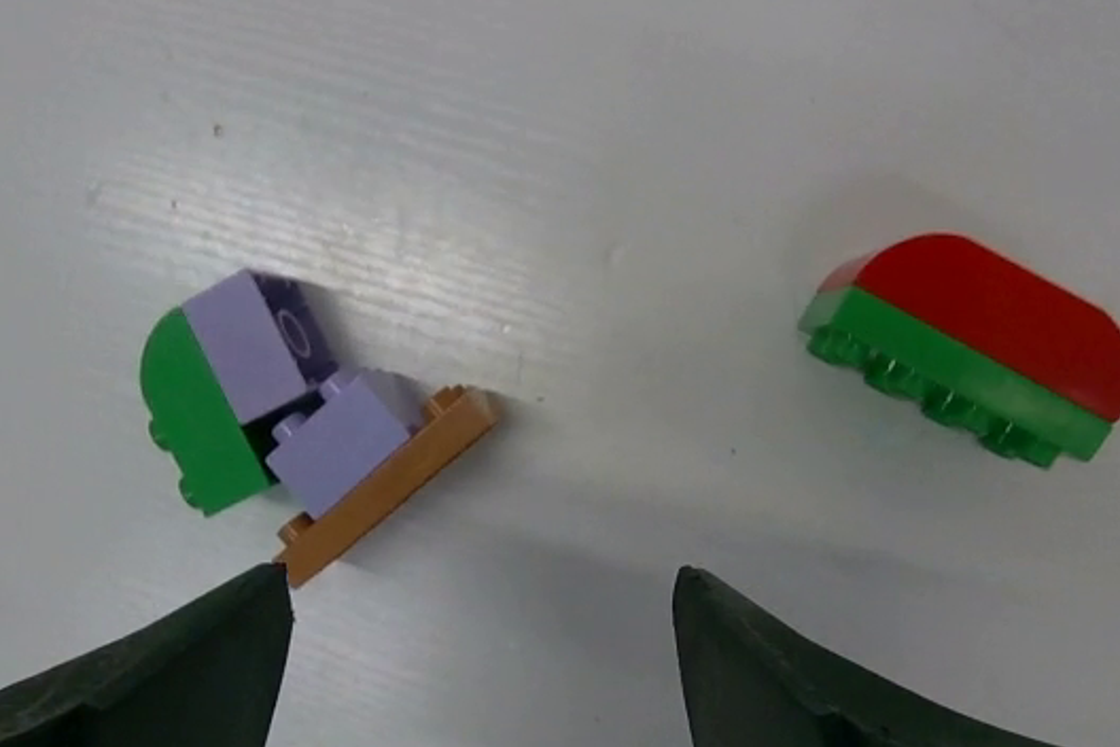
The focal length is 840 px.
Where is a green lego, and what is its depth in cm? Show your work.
Pixel: (904, 357)
Endpoints: (808, 306), (1088, 457)
Apparent size = sqrt((1088 - 808)^2 + (457 - 306)^2) = 318 px
Actual size ≈ 6.8 cm
Distance from the camera = focal length * actual size / apparent size = 840 * 6.8 / 318 = 18.0 cm
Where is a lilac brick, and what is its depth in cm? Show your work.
Pixel: (253, 325)
Endpoints: (230, 276), (292, 402)
Apparent size = sqrt((292 - 230)^2 + (402 - 276)^2) = 140 px
Actual size ≈ 3.2 cm
Distance from the camera = focal length * actual size / apparent size = 840 * 3.2 / 140 = 19.2 cm
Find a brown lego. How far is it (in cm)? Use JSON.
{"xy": [461, 412], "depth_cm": 19.1}
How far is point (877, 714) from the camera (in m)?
0.082
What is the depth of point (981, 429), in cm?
18.3
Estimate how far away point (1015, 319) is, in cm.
17.4
